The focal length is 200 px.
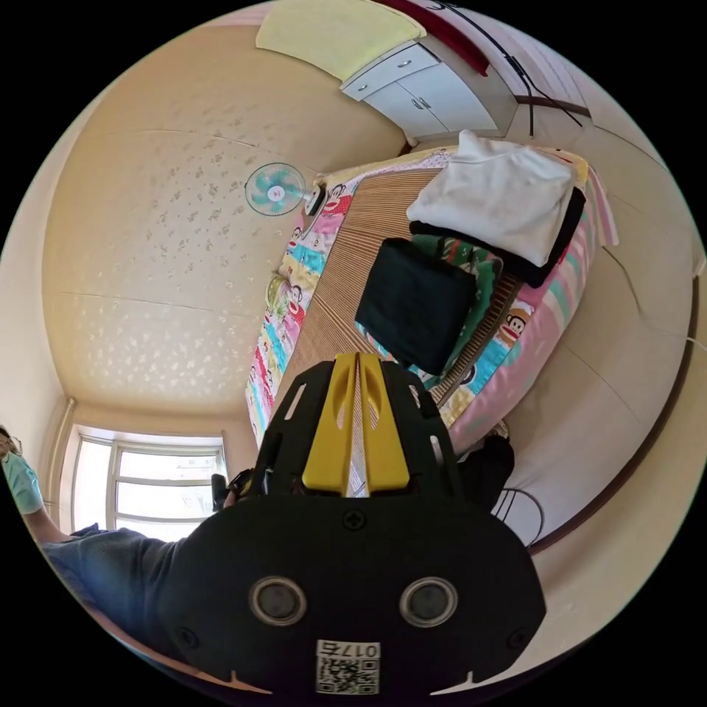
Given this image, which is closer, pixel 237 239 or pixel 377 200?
pixel 377 200

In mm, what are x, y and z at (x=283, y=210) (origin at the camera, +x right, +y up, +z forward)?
(-395, 880, 965)

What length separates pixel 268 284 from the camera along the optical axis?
4.207ft

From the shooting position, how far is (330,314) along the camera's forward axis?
74.3 centimetres

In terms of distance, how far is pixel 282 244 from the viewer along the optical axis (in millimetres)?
1242

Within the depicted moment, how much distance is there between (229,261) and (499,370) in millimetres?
1552

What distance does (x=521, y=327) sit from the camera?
257 mm

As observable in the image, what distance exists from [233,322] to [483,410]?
1.654 m

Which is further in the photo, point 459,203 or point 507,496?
point 507,496

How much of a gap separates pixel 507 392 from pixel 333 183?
3.868ft

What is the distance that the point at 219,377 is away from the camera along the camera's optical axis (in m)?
1.654

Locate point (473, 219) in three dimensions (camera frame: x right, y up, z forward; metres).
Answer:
(0.189, 0.220, 0.240)

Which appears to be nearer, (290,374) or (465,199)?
(465,199)

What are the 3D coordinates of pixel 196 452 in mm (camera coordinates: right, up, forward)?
(-1571, -908, 1605)

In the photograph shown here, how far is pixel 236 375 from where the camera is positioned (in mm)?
1721

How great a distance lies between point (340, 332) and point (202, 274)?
1.201 meters

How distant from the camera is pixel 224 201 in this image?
35.40 inches

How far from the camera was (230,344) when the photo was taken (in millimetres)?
1526

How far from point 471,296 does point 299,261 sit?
105.1cm

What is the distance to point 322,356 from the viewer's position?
76.8 centimetres

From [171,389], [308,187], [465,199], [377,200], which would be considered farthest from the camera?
[171,389]

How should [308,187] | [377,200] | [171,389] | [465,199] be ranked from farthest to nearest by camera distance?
1. [171,389]
2. [308,187]
3. [377,200]
4. [465,199]

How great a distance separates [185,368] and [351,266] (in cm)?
170.4
